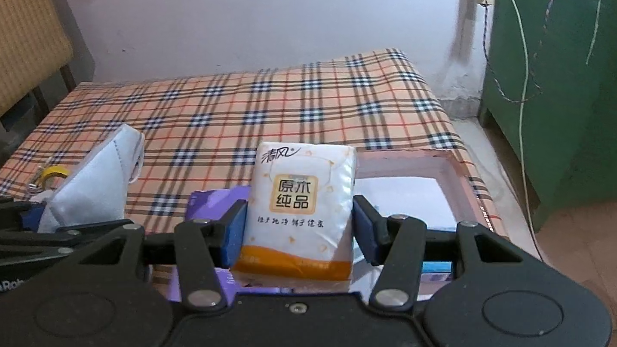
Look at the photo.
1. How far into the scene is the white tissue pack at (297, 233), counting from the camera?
12.2 centimeters
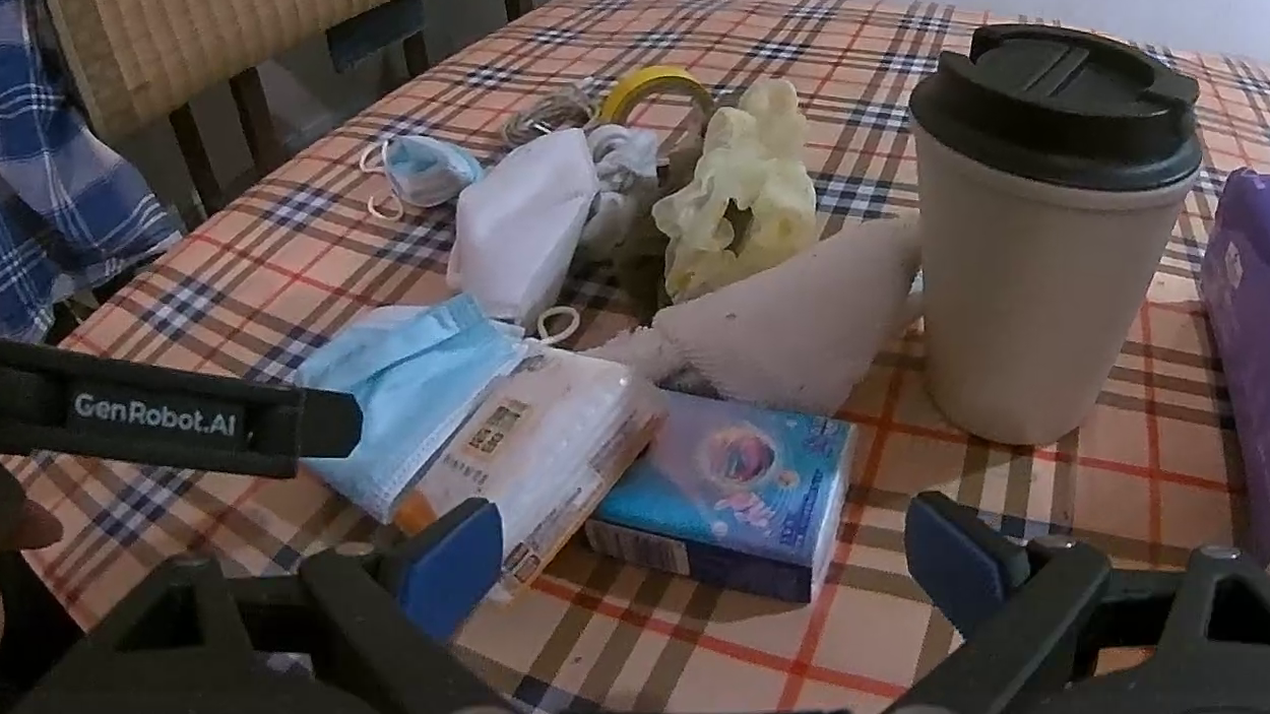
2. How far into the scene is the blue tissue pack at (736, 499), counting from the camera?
20.4 centimeters
